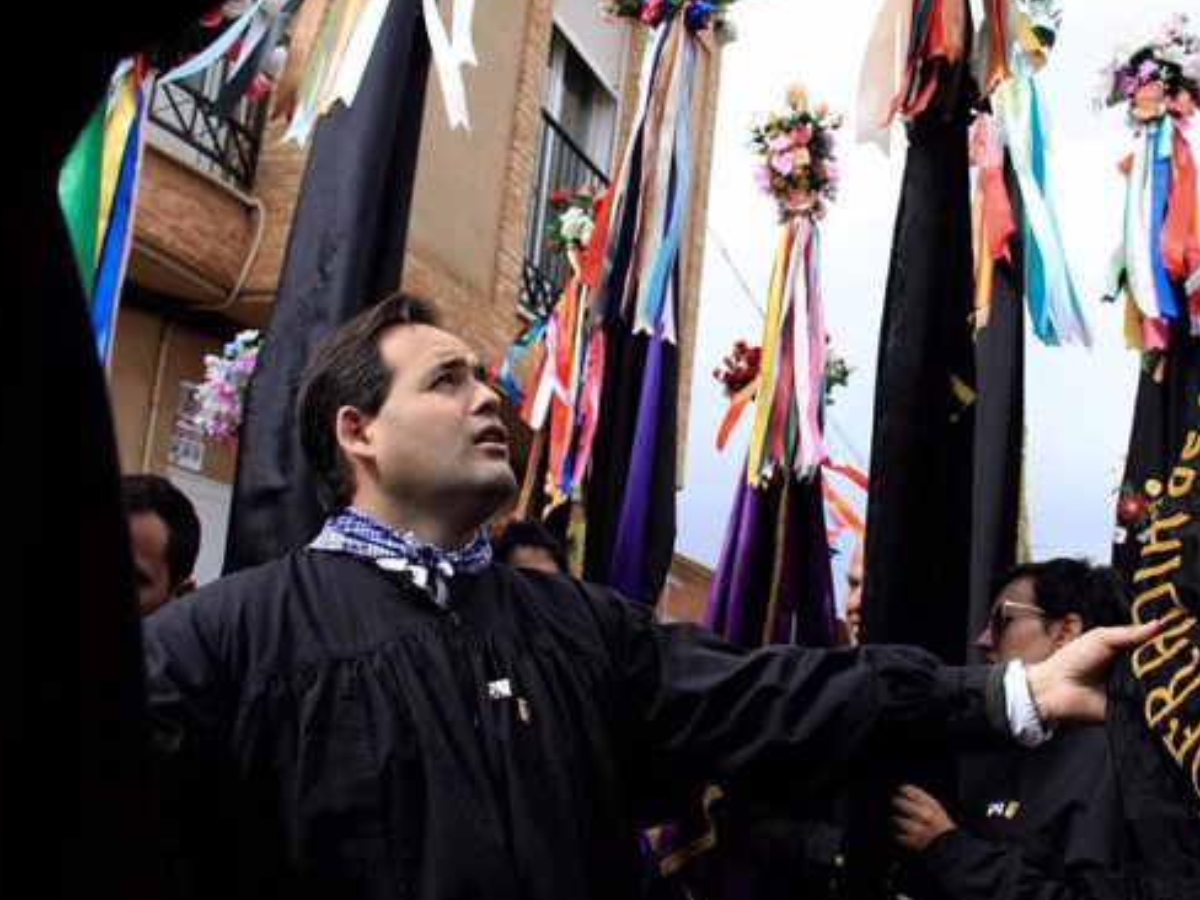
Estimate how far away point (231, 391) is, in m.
4.359
